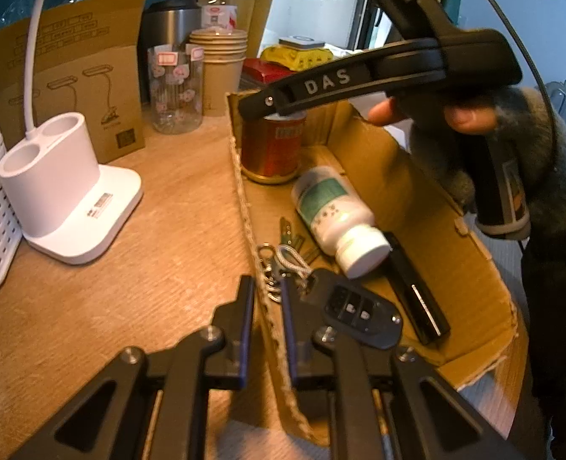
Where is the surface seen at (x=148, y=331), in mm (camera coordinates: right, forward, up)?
(-77, 128, -60)

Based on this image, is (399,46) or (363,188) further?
(363,188)

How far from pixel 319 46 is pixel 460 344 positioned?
0.511m

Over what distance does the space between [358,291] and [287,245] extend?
5.7cm

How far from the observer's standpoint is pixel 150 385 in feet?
0.203

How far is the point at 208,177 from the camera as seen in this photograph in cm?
22.7

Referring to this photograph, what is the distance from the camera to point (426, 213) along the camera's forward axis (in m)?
0.157

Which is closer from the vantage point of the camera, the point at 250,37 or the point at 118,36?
the point at 118,36

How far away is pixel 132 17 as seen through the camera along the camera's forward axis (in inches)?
5.30

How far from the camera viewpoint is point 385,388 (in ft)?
0.217

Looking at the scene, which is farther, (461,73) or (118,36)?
(118,36)

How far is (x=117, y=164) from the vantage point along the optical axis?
223mm

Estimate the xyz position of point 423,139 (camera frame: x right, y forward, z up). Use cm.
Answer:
(8.8, 13.6, 5.4)

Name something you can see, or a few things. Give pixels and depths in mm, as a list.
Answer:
- wooden bench (106, 297): 134 mm
- shallow cardboard tray (474, 280): 119 mm

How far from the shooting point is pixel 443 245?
14.3 cm

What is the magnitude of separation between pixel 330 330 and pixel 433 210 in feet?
0.388

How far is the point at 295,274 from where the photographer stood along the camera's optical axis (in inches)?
6.23

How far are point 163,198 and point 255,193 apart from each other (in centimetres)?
7.9
